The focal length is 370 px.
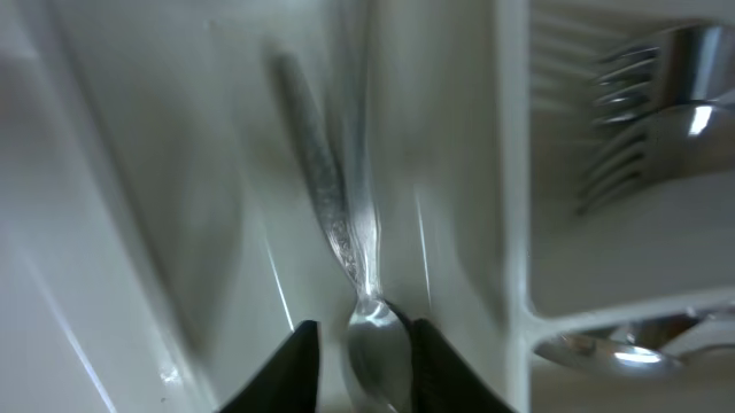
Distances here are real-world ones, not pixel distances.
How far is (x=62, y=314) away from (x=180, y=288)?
0.05 metres

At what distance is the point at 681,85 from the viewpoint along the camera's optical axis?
0.11 m

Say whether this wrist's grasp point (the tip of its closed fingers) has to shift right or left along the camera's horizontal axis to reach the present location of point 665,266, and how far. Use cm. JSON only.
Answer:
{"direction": "right", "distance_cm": 8.0}

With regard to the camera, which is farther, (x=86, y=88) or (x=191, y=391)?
(x=191, y=391)

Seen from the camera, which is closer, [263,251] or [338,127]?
[338,127]

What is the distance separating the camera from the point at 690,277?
0.09 metres

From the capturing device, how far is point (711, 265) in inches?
3.80

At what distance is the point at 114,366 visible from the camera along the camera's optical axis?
0.485ft

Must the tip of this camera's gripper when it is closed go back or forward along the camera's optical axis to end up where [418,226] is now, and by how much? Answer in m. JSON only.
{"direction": "forward", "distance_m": 0.023}

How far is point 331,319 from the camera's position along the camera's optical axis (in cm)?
14.0

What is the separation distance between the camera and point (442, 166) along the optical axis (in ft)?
0.35

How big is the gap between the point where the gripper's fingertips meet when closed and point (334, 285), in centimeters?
4.5

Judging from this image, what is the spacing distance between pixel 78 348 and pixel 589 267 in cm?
18.2

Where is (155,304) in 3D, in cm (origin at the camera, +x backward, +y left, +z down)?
(-13.9, 8.0, 3.7)

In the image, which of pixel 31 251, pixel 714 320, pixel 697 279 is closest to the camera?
pixel 697 279

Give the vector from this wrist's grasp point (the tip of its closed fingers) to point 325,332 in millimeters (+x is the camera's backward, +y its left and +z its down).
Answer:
(-50, 16, 15)

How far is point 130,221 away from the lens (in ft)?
0.42

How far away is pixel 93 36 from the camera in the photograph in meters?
0.10

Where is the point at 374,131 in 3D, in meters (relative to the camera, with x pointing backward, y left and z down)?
(-0.104, -0.002, -0.021)

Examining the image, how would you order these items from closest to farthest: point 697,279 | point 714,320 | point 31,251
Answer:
point 697,279 < point 31,251 < point 714,320

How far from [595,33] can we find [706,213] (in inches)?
2.54

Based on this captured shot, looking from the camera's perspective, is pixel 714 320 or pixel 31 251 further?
pixel 714 320

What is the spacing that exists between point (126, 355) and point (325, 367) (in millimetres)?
79

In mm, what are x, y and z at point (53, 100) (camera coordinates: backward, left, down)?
(-113, 96, -33)

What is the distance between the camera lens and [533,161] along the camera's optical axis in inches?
4.33

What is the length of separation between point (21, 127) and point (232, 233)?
2.80 inches

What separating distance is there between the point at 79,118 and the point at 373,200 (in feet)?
0.31
